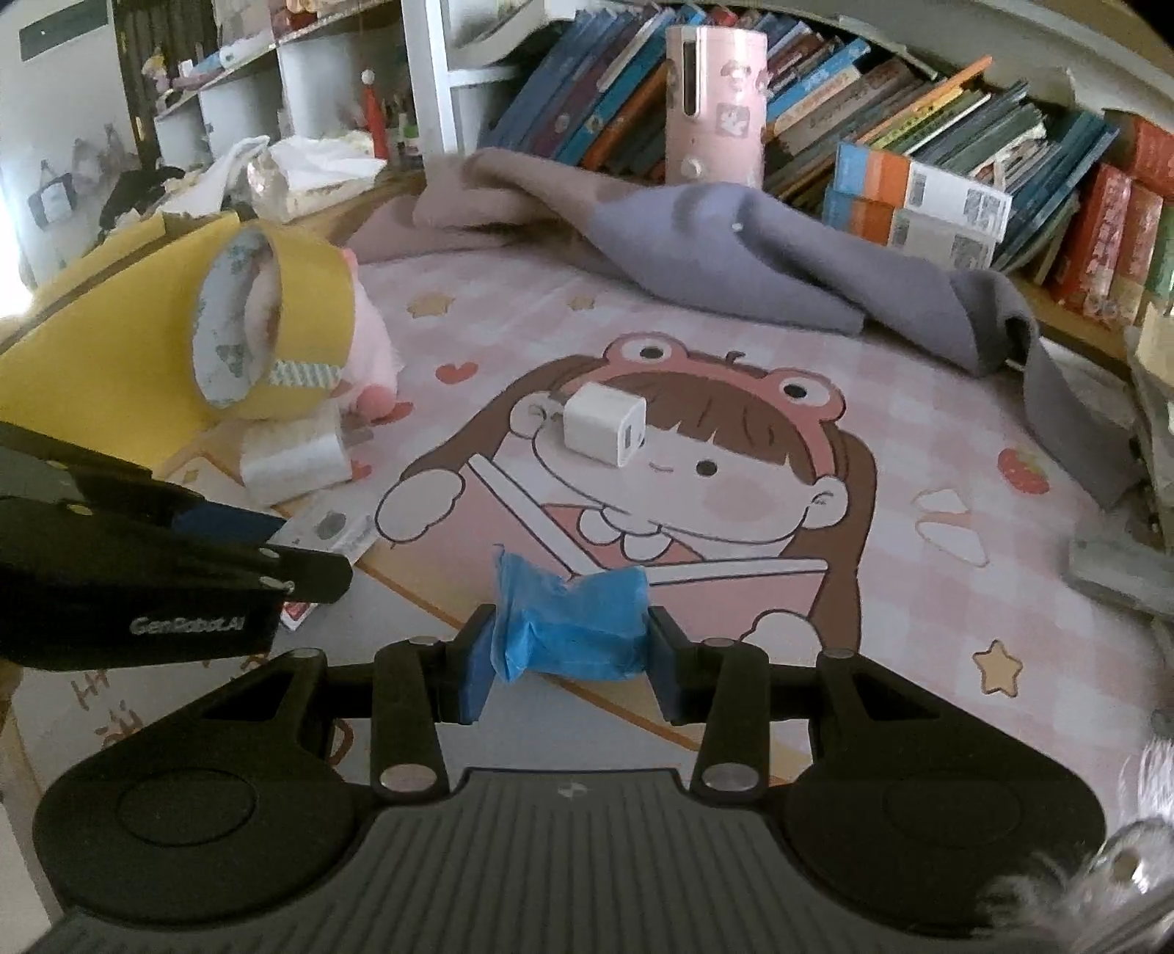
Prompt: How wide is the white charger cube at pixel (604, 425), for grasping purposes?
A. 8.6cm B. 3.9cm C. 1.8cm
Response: B.

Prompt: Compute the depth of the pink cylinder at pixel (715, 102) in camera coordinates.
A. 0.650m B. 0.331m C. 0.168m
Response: B.

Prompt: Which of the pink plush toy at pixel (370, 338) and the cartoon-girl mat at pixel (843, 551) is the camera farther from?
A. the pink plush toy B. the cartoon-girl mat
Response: A.

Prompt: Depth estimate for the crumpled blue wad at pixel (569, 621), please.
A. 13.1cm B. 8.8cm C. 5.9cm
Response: A.

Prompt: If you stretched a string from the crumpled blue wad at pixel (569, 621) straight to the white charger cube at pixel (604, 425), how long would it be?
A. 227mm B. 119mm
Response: B.

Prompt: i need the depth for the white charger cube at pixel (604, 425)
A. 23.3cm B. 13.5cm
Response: A.

